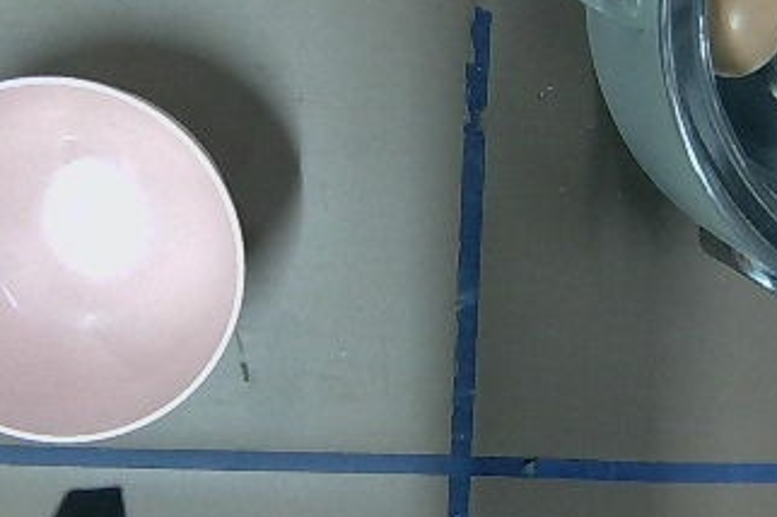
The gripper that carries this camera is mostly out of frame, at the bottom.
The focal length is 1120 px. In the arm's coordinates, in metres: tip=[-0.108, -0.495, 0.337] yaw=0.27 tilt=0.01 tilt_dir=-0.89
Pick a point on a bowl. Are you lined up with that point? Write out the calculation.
Bowl: at (59, 240)
Where the gripper would land: (404, 145)
Offset right in the image ≈ -0.155 m
Offset up in the image ≈ -0.039 m
Image right, in the arm's axes = (cos(yaw), sin(yaw)) = (cos(0.27), sin(0.27)) = (0.964, 0.267)
Image up, in the arm's axes = (-sin(yaw), cos(yaw)) = (-0.267, 0.964)
Move = offset right · image right + offset up · image up = -0.155 · (0.964, 0.267) + (-0.039) · (-0.267, 0.964) = (-0.139, -0.079) m
New position = tip + move = (-0.108, -0.495) + (-0.139, -0.079) = (-0.247, -0.574) m
Distance to move = √((-0.139)² + (-0.079)²) = 0.160 m
Lined up (within 0.02 m)? 0.160 ≥ 0.02, so no
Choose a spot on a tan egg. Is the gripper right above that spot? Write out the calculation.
Tan egg: at (749, 8)
Where the gripper would land: (404, 145)
Offset right in the image ≈ 0.127 m
Offset up in the image ≈ 0.062 m
Image right, in the arm's axes = (cos(yaw), sin(yaw)) = (cos(0.27), sin(0.27)) = (0.964, 0.267)
Image up, in the arm's axes = (-sin(yaw), cos(yaw)) = (-0.267, 0.964)
Move = offset right · image right + offset up · image up = 0.127 · (0.964, 0.267) + 0.062 · (-0.267, 0.964) = (0.106, 0.094) m
New position = tip + move = (-0.108, -0.495) + (0.106, 0.094) = (-0.002, -0.401) m
Distance to move = √(0.106² + 0.094²) = 0.142 m
Lined up (within 0.02 m)? 0.142 ≥ 0.02, so no
